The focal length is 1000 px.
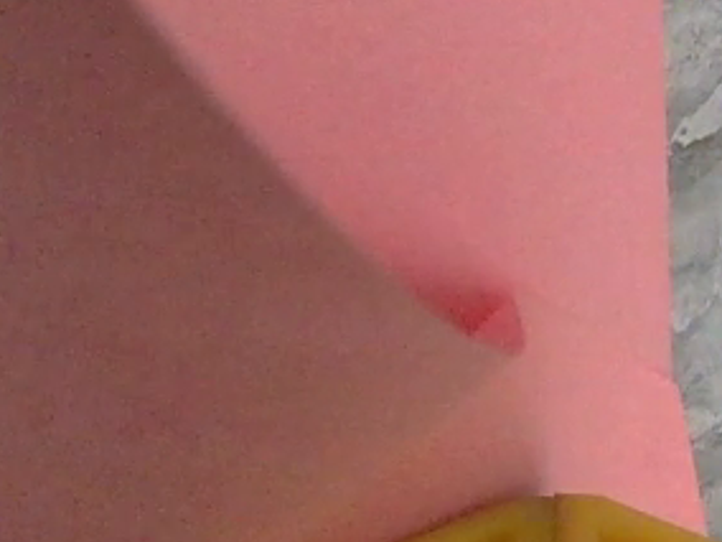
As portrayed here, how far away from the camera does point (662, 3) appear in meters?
0.089

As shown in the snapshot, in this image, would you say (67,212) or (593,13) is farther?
(593,13)

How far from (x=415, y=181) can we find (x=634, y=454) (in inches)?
1.88

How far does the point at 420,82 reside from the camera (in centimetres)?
7.0

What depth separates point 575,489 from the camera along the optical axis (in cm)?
9.6

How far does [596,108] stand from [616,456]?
3.7cm

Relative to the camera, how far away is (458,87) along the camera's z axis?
7.2 cm

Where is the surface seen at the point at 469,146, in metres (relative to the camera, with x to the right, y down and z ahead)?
(0.008, -0.009, 0.075)

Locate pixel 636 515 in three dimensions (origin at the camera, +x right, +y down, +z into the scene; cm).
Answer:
(2.3, 2.0, 8.3)

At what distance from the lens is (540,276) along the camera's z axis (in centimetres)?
8.6

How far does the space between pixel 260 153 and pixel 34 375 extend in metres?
0.018

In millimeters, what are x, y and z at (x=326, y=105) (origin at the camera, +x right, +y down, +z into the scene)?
(-2, -11, 65)

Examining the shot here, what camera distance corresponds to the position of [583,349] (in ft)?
0.302

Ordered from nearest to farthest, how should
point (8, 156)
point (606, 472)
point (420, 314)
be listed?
point (8, 156)
point (420, 314)
point (606, 472)

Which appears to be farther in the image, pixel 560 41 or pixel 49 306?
pixel 560 41

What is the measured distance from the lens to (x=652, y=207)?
96mm

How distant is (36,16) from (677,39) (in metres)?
0.062

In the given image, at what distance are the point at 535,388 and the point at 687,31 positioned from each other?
38 millimetres

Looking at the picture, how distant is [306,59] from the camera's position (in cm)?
6.3

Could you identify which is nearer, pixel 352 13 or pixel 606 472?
pixel 352 13

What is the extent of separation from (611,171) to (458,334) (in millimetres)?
23

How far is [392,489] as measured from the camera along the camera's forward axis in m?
0.079

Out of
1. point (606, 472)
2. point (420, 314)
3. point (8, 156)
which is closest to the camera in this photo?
point (8, 156)
